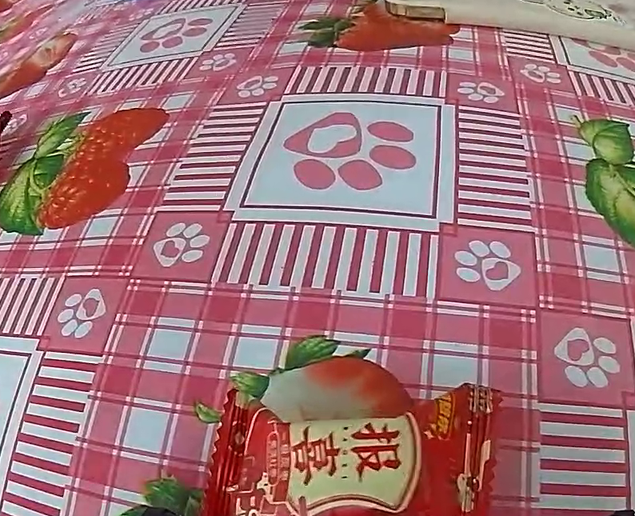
Query: what is the distance from camera to the slick pink checked tablecloth at (352,162) minus the distance to the red snack packet at (344,490)
(A) 9.3 cm (B) 80.5 cm (C) 19.1 cm (D) 39.2 cm
Result: (A) 9.3 cm
Query: what is the distance from camera to the surface at (5,277) minus the distance to the surface at (375,378)
(A) 4.6 cm (B) 9.8 cm
Result: (A) 4.6 cm
Query: what is the distance from camera to the surface at (408,61) minus the distance to the surface at (2,281)
(A) 2.3 cm (B) 19.2 cm (C) 9.5 cm (D) 4.7 cm
Result: (D) 4.7 cm
Query: Quick check: how far is the surface at (402,236) from the slick pink checked tablecloth at (352,162)?
(A) 2.0 cm (B) 3.8 cm (C) 7.3 cm (D) 13.8 cm
Result: (B) 3.8 cm
Query: In terms of distance to the camera, which is greater: the surface at (402,236) or the surface at (442,126)?
(A) the surface at (402,236) (B) the surface at (442,126)
Result: (B) the surface at (442,126)
Query: the depth at the surface at (399,252)?
(A) 4.9 cm (B) 8.4 cm (C) 14.4 cm (D) 24.8 cm
Result: (C) 14.4 cm
